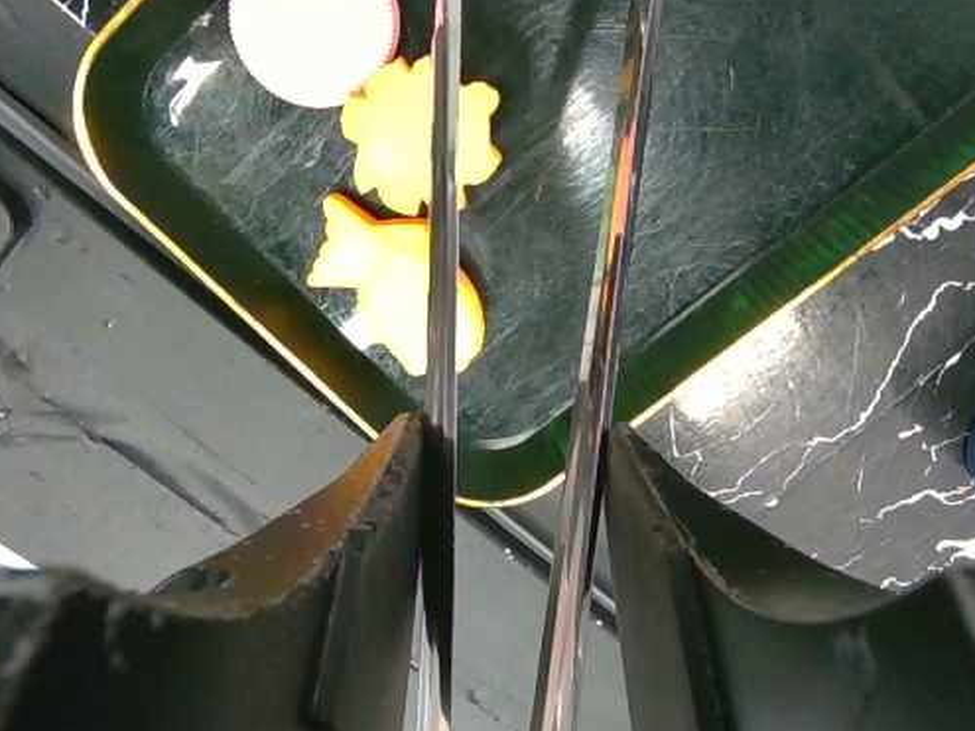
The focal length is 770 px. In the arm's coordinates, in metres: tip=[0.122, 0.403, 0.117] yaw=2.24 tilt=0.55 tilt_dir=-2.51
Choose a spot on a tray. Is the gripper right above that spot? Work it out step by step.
Tray: pixel (790, 99)
Spot straight below the gripper: (512, 294)
Gap right in the picture ≈ 0.084 m
Gap up in the picture ≈ 0.059 m
Picture right, in the arm's axes = (cos(yaw), sin(yaw)) = (cos(2.24), sin(2.24)) = (-0.620, 0.784)
Picture up, in the arm's axes = (-sin(yaw), cos(yaw)) = (-0.784, -0.620)
Move = gap right × picture right + gap up × picture up = 0.084 × (-0.620, 0.784) + 0.059 × (-0.784, -0.620) = (-0.098, 0.029) m
New position = tip + move = (0.122, 0.403) + (-0.098, 0.029) = (0.024, 0.432) m
Distance to move = √((-0.098)² + 0.029²) = 0.102 m
Lined up (within 0.02 m)? 0.102 ≥ 0.02, so no
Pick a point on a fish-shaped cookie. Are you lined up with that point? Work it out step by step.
Fish-shaped cookie: pixel (375, 257)
Spot straight below the gripper: (512, 294)
Gap right in the picture ≈ -0.040 m
Gap up in the picture ≈ 0.016 m
Picture right, in the arm's axes = (cos(yaw), sin(yaw)) = (cos(2.24), sin(2.24)) = (-0.620, 0.784)
Picture up, in the arm's axes = (-sin(yaw), cos(yaw)) = (-0.784, -0.620)
Move = gap right × picture right + gap up × picture up = -0.040 × (-0.620, 0.784) + 0.016 × (-0.784, -0.620) = (0.012, -0.041) m
New position = tip + move = (0.122, 0.403) + (0.012, -0.041) = (0.134, 0.362) m
Distance to move = √(0.012² + (-0.041)²) = 0.043 m
Lined up (within 0.02 m)? 0.043 ≥ 0.02, so no
